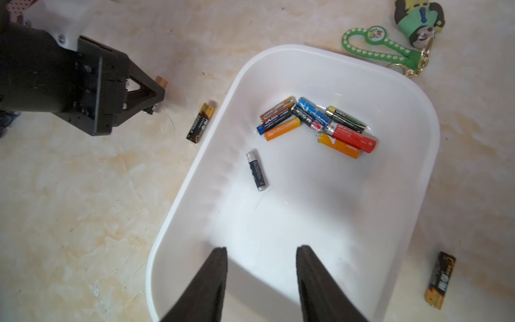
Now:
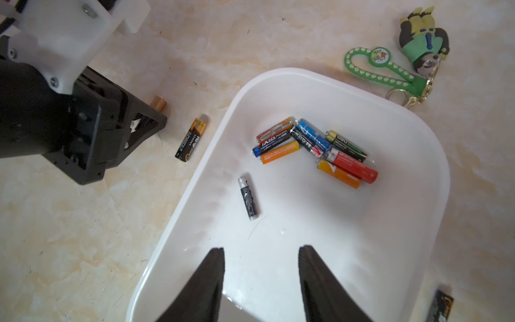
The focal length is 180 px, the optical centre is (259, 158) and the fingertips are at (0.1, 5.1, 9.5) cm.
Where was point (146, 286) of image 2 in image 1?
[159, 254]
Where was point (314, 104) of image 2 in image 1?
[313, 81]
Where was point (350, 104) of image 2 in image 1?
[347, 76]
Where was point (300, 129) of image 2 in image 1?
[301, 107]
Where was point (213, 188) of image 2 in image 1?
[220, 163]
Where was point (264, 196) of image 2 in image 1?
[269, 170]
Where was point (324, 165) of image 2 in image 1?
[324, 138]
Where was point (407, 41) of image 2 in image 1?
[401, 17]
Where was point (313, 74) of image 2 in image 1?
[308, 49]
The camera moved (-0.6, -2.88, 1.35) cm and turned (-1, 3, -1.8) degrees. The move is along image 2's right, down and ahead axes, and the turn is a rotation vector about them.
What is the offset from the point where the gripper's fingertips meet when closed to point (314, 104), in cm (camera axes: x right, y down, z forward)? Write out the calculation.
Same point in image 1: (313, 81)
Lens distortion: small, but non-square pixels can throw off triangulation
Depth by eye ≈ 17.5 cm
Right of the camera ≈ 5.4 cm
Down from the camera ≈ -4.9 cm
From the fingertips = (right, down, depth) − fingertips = (5.4, -4.9, 17.5) − (0.1, 5.1, 9.5) = (5.3, -10.0, 8.0) cm
Between the fingers? no
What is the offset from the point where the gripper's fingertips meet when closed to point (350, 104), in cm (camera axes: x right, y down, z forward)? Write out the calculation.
Same point in image 1: (347, 76)
Lens distortion: small, but non-square pixels can throw off triangulation
Depth by eye ≈ 15.3 cm
Right of the camera ≈ 7.7 cm
Down from the camera ≈ -4.3 cm
From the fingertips = (right, down, depth) − fingertips = (7.7, -4.3, 15.3) − (0.1, 5.1, 9.5) = (7.6, -9.4, 5.8) cm
Between the fingers? no
